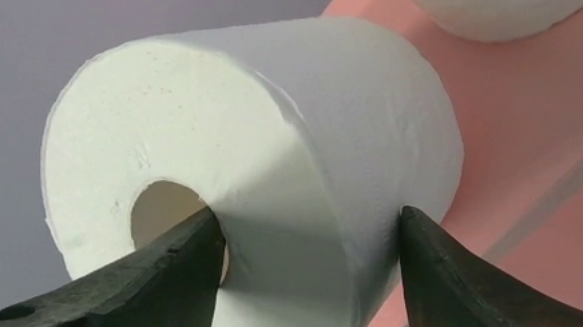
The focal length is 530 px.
1. Is 1.8 cm more than the distance from the fingertips to the roll at <305, 127>?
[1] Yes
[2] No
[2]
